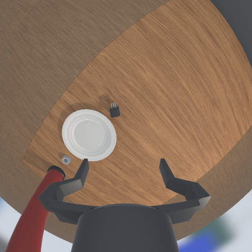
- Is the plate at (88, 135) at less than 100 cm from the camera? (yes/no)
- yes
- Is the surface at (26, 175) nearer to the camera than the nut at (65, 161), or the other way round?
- The nut at (65, 161) is in front.
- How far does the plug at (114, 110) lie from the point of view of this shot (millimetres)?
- The plug at (114, 110) sits about 392 mm away.
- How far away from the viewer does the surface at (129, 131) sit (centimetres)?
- Its depth is about 45.6 cm.
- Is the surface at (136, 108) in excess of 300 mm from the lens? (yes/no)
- yes
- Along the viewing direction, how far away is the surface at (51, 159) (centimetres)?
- Somewhere near 49.4 cm.
